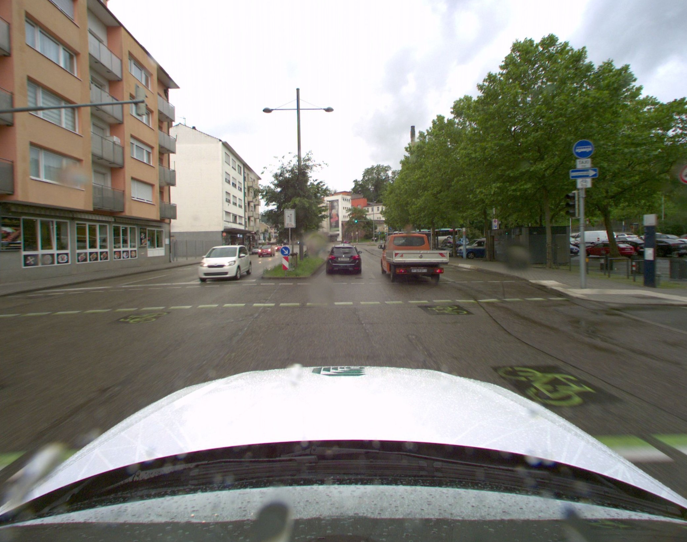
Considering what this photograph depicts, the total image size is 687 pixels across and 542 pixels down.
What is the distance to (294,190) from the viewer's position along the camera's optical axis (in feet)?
51.5

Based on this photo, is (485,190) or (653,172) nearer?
(485,190)

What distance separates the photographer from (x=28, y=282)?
14.3 m

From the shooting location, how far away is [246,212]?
5896cm

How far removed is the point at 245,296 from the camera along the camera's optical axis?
9417 mm

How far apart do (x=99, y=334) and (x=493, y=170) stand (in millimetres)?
19862

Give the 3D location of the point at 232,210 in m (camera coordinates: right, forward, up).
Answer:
(-17.60, 49.47, 9.42)

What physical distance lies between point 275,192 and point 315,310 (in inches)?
405

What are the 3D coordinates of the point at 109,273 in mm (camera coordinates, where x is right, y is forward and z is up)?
(-13878, 18667, -147)

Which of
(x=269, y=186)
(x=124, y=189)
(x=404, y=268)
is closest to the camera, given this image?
(x=404, y=268)

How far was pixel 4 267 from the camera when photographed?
1382cm

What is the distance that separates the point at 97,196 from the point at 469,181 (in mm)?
23280

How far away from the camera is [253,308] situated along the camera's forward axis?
25.4 ft

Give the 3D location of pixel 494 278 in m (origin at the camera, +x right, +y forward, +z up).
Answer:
(6.44, 14.06, -0.27)

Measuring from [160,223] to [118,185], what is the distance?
269 inches

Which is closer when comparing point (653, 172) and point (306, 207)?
point (306, 207)

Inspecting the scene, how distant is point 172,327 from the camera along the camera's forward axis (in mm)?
6128

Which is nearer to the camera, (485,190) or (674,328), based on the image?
(674,328)

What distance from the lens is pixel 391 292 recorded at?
10460 mm

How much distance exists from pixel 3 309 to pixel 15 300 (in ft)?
5.98

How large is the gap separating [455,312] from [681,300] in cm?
661

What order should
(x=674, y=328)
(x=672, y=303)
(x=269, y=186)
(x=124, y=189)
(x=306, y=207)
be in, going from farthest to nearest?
1. (x=124, y=189)
2. (x=269, y=186)
3. (x=306, y=207)
4. (x=672, y=303)
5. (x=674, y=328)

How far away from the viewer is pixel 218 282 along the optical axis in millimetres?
13357
